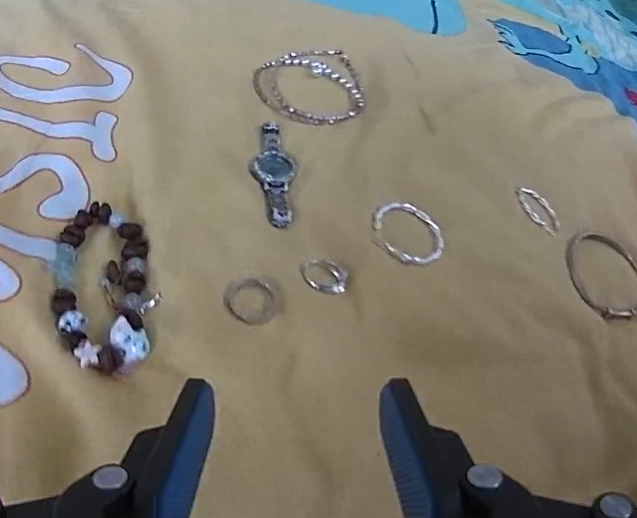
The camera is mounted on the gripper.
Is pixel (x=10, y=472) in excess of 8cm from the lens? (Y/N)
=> Y
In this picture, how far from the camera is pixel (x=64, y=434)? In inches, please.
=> around 5.3in
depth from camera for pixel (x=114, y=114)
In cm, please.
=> around 23.5cm
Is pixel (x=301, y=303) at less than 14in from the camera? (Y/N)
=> Y
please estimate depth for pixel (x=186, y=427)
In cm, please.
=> around 9.1cm
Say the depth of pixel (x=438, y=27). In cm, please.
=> around 39.5cm
